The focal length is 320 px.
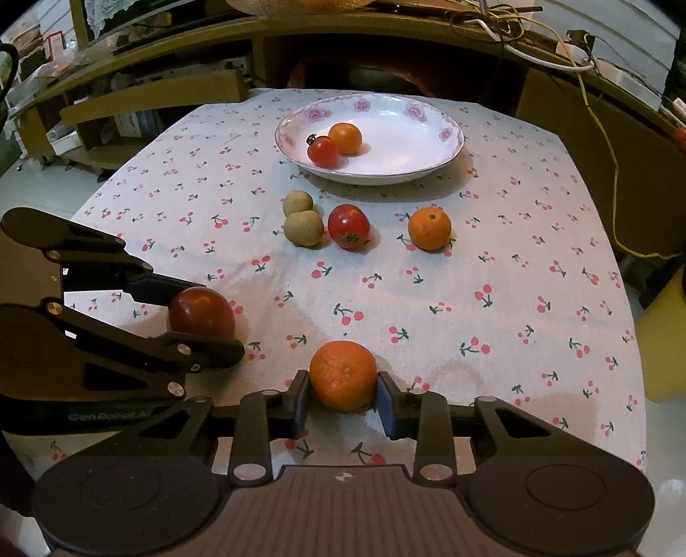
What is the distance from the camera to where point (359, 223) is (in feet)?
0.699

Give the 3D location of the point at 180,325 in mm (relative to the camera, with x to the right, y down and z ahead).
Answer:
(-90, 13, 155)

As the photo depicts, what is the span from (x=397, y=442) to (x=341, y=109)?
0.348 m

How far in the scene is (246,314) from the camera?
7.88 inches

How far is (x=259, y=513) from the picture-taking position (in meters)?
0.042

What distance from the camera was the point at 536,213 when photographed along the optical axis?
0.817ft

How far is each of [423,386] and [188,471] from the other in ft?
0.465

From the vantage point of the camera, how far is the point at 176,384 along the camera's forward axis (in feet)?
0.363

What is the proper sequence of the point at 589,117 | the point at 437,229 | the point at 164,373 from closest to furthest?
the point at 164,373 → the point at 437,229 → the point at 589,117

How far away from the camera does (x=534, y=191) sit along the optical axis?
268 mm

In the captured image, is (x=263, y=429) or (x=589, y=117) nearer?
(x=263, y=429)

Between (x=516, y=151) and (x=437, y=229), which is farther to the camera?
(x=516, y=151)

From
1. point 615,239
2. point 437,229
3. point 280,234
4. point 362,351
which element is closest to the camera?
point 362,351

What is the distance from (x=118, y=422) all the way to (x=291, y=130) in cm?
30.6

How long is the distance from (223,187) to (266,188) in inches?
1.84

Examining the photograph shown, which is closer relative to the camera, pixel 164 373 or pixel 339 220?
pixel 164 373

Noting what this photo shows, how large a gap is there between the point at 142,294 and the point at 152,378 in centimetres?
7.9

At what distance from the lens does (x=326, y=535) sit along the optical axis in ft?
0.125

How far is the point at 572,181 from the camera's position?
0.280 metres

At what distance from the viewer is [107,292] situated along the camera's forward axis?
0.690 feet

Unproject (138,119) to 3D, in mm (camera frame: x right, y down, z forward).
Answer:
(-550, -481, 603)

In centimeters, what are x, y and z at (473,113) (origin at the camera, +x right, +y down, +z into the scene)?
(17.2, -25.5, 35.3)

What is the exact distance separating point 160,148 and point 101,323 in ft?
1.171
